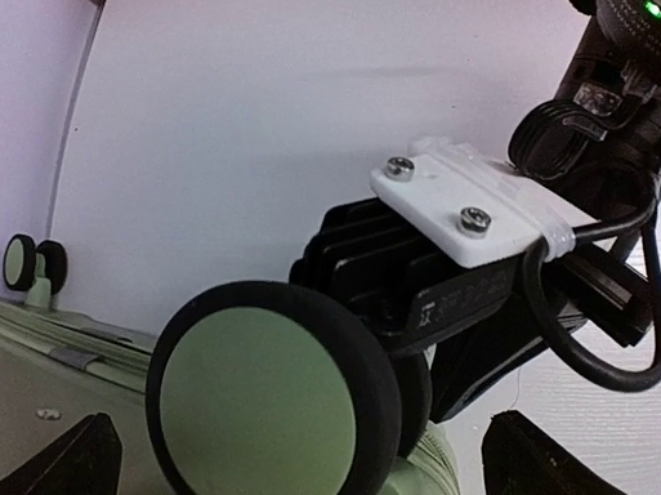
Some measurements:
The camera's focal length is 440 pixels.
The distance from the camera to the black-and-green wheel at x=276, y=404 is 3 in.
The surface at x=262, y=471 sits 3 in from the camera.
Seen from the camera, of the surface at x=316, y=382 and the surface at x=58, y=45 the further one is the surface at x=58, y=45.
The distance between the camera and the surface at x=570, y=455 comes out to 3 in.
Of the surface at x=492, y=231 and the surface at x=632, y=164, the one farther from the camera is the surface at x=632, y=164.
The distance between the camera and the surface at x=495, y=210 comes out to 4 in.
